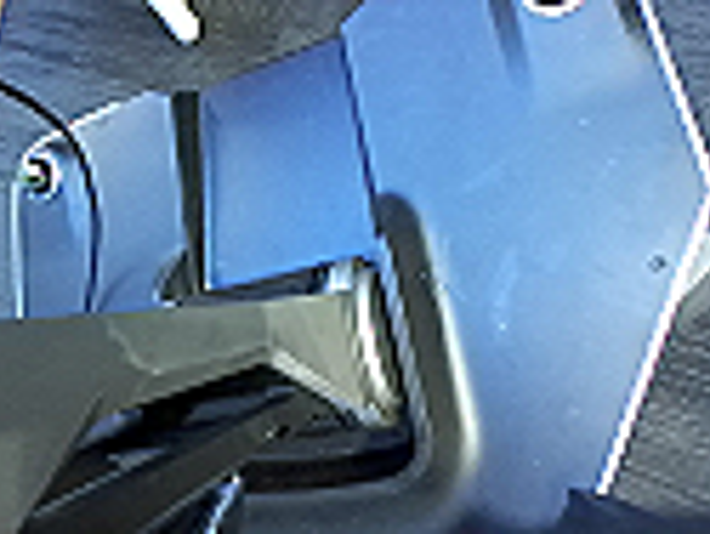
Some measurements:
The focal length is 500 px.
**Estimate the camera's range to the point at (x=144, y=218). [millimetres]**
502 millimetres

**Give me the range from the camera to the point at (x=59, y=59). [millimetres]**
881 millimetres

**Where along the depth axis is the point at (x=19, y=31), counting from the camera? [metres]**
0.904 metres

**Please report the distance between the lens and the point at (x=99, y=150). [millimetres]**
538 millimetres

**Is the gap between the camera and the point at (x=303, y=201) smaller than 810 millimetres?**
Yes

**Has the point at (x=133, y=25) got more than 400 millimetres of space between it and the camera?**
Yes

